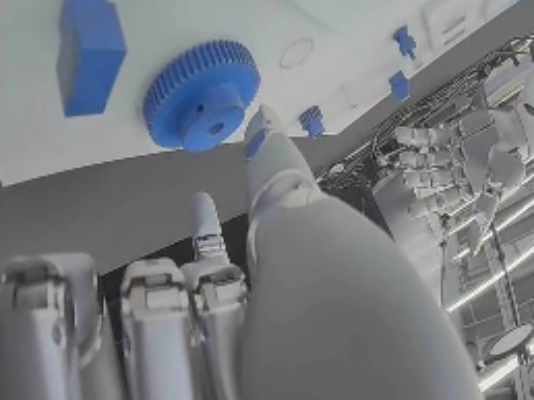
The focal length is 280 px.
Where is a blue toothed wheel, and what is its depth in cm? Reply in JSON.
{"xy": [197, 100], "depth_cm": 11.6}
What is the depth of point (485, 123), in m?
0.29
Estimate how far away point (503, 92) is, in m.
0.71
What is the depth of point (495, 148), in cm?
28.1
